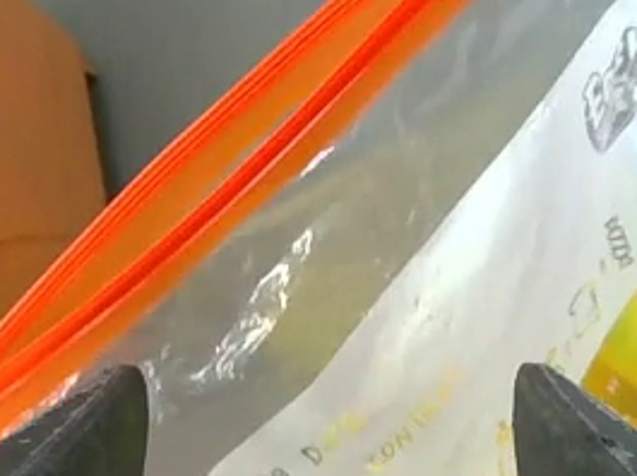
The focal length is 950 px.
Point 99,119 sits 68 cm from the camera.
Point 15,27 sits 61 cm from the camera.
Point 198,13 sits 66 cm from the camera.
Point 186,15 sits 67 cm from the camera.
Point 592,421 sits 11 cm from the camera.
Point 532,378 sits 14 cm from the camera.
